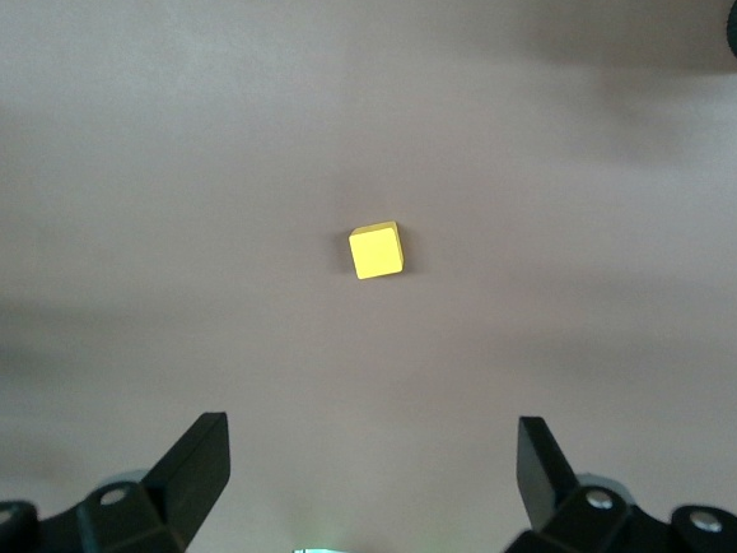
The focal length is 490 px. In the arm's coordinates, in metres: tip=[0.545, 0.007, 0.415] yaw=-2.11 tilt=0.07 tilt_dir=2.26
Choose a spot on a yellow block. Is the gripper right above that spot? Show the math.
Yellow block: at (377, 249)
Spot straight below the gripper: (406, 235)
Offset right in the picture ≈ -0.030 m
Offset up in the picture ≈ -0.006 m
Picture right, in the arm's axes = (cos(yaw), sin(yaw)) = (cos(-2.11), sin(-2.11)) = (-0.513, -0.858)
Picture up, in the arm's axes = (-sin(yaw), cos(yaw)) = (0.858, -0.513)
Move = offset right × picture right + offset up × picture up = -0.030 × (-0.513, -0.858) + (-0.006) × (0.858, -0.513) = (0.010, 0.029) m
New position = tip + move = (0.545, 0.007) + (0.010, 0.029) = (0.555, 0.036) m
Distance to move = √(0.010² + 0.029²) = 0.031 m
Lined up (within 0.02 m)? 0.031 ≥ 0.02, so no
